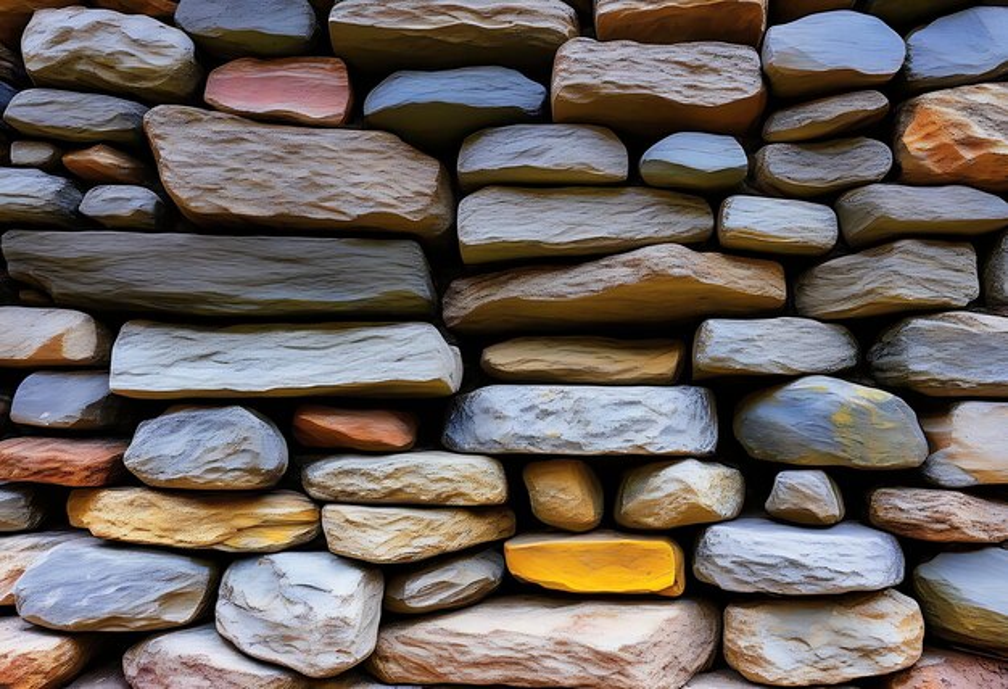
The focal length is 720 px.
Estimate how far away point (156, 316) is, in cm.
86.5
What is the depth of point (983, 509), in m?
0.79
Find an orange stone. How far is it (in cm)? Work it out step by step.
Location: (284, 90)
Opposite edges: (206, 86), (351, 94)
Size in pixels = √((351 − 206)² + (94 − 86)²) = 145 px
Real size ≈ 17.6 cm
Depth = focal length × real size ÷ size in pixels = 720 × 17.6 ÷ 145 = 87.4 cm
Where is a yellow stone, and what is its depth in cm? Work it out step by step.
Location: (598, 562)
Opposite edges: (504, 557), (683, 569)
Size in pixels = √((683 − 504)² + (569 − 557)²) = 179 px
Real size ≈ 20.5 cm
Depth = focal length × real size ÷ size in pixels = 720 × 20.5 ÷ 179 = 82.5 cm
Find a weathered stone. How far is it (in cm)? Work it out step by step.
Location: (282, 359)
Opposite edges: (115, 359), (459, 359)
Size in pixels = 459 − 115 = 344 px
Real size ≈ 39.9 cm
Depth = focal length × real size ÷ size in pixels = 720 × 39.9 ÷ 344 = 83.5 cm
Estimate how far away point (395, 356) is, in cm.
83.5
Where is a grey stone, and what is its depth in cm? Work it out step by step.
Location: (583, 420)
Opposite edges: (448, 420), (715, 420)
Size in pixels = 715 − 448 = 267 px
Real size ≈ 30.7 cm
Depth = focal length × real size ÷ size in pixels = 720 × 30.7 ÷ 267 = 82.8 cm
